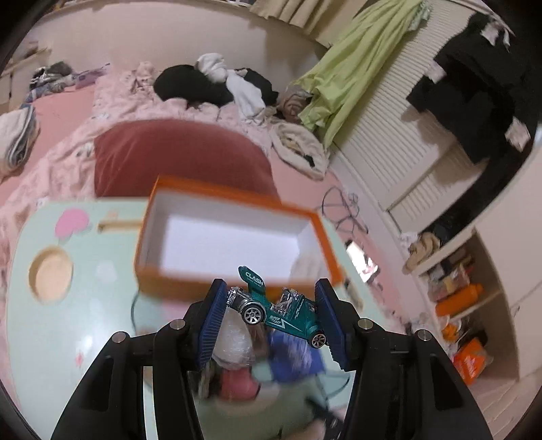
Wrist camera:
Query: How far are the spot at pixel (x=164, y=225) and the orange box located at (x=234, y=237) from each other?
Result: 0.108 meters.
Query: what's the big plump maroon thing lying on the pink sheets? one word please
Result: pillow
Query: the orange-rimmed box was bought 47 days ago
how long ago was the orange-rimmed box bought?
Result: 47 days ago
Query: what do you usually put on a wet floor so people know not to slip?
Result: a wet floor sign
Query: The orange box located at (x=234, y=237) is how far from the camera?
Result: 0.317 meters.
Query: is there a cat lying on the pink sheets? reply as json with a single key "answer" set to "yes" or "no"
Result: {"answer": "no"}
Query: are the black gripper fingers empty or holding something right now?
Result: holding something
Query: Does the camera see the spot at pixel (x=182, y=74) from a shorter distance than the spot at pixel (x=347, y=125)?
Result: Yes.
